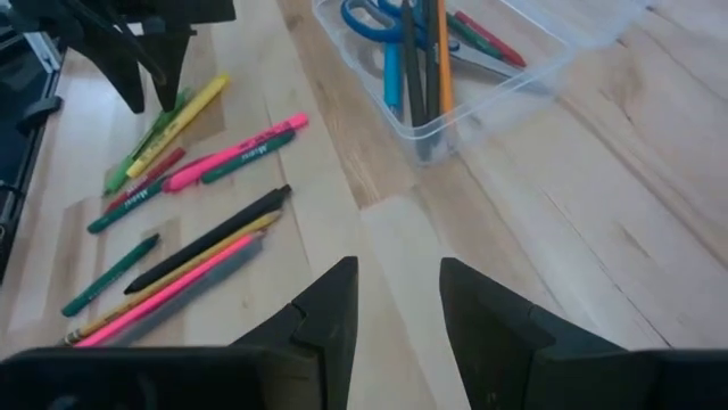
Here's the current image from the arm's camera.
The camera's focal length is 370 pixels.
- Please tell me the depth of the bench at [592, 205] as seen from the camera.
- 0.212 m
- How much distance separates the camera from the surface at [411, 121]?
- 0.285 m
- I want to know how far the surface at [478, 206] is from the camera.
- 0.232 m
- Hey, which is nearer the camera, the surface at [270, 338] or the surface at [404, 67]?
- the surface at [270, 338]
